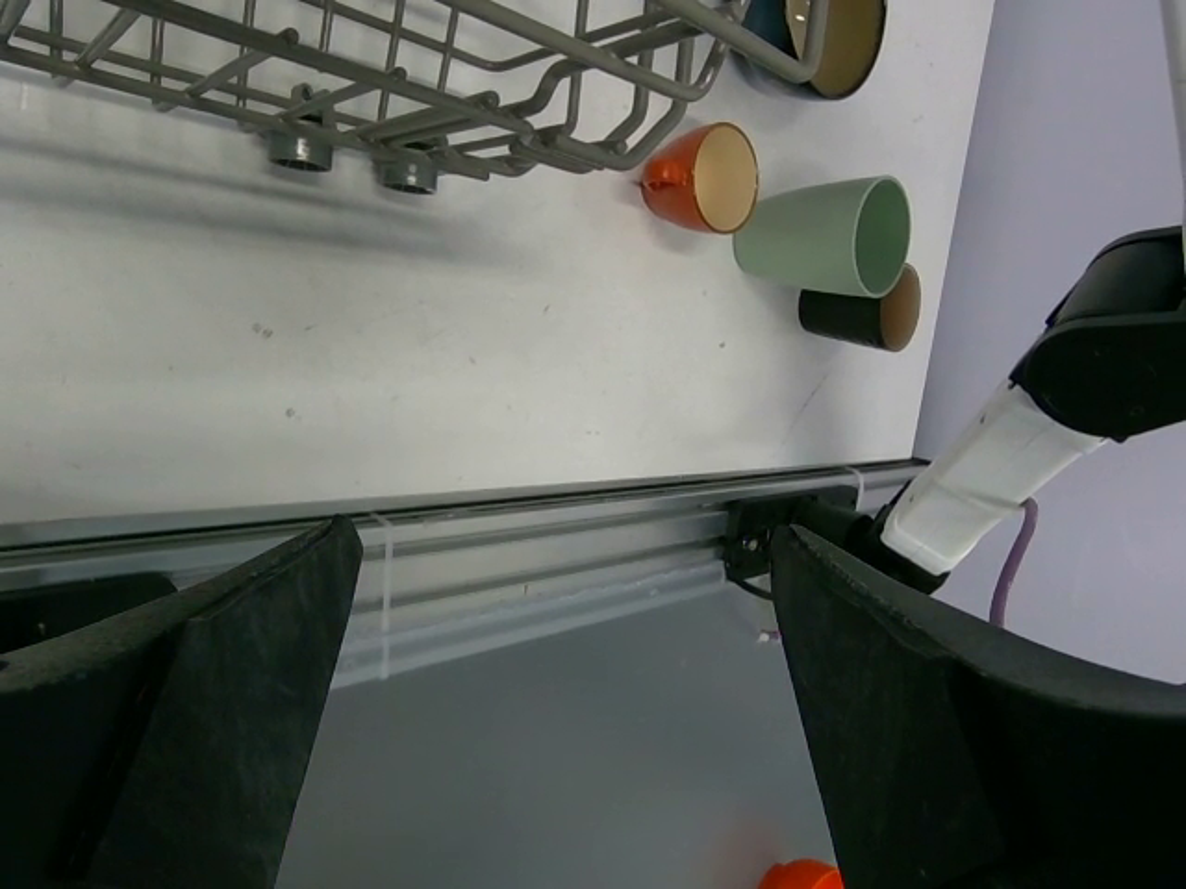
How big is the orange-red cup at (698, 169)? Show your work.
Actual span ~ 5.8 cm
Opposite edges: (698, 128), (698, 230)
Span in pixels = 230 - 128 = 102 px
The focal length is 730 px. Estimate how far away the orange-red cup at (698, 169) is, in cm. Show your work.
Distance = focal length * actual span / span in pixels = 730 * 5.8 / 102 = 41.5 cm
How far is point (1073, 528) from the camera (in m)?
0.76
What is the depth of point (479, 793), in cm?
47.8
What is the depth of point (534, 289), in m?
0.43
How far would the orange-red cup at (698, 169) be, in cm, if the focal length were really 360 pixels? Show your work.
Distance = focal length * actual span / span in pixels = 360 * 5.8 / 102 = 20.5 cm
